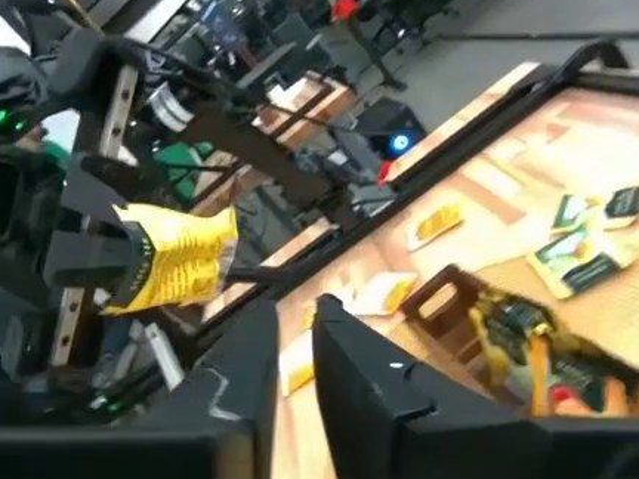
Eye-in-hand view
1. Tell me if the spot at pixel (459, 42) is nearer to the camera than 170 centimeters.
nope
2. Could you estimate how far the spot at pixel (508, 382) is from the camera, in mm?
382 millimeters
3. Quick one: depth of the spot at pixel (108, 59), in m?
0.240 meters
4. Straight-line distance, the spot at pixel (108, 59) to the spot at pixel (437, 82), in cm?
392.5 centimeters
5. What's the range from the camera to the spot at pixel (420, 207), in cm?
74.9 centimeters
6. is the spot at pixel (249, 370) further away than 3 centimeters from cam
yep
